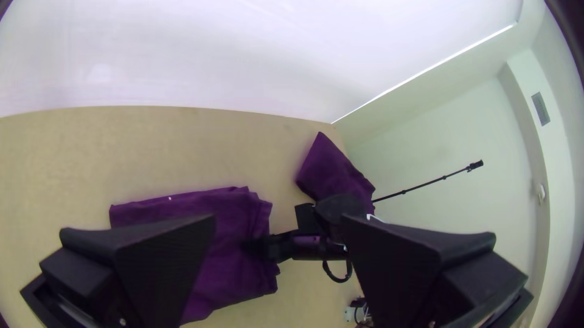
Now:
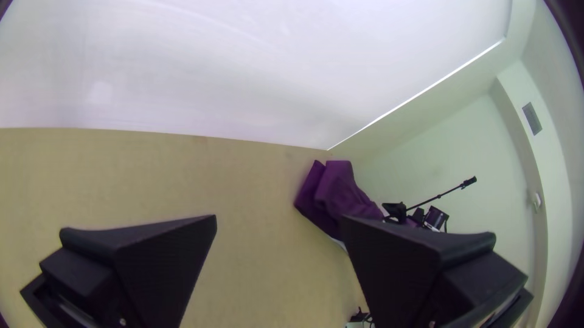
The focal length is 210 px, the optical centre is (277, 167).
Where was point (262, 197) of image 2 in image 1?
[258, 172]
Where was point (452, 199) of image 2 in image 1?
[456, 183]
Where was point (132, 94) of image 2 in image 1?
[120, 68]
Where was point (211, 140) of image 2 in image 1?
[203, 112]
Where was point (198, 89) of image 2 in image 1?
[189, 59]
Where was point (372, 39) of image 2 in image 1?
[378, 7]
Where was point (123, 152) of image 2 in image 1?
[108, 129]
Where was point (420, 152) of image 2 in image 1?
[424, 130]
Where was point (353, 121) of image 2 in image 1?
[357, 94]
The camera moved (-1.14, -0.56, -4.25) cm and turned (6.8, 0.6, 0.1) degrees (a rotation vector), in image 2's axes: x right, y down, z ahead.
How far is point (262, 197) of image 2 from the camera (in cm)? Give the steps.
In image 1: (258, 172)
Lens distortion: small
Without the rotation = (258, 172) rotated by (-6.8, -0.6, -0.1) degrees = (256, 197)
Disparity in x = 256 - 262 = -6 px, too small to triangulate
Depth by eye: about 54.7 cm
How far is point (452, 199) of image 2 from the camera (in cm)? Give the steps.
In image 1: (456, 183)
Lens distortion: too large to triangulate
Depth by eye: about 134.4 cm
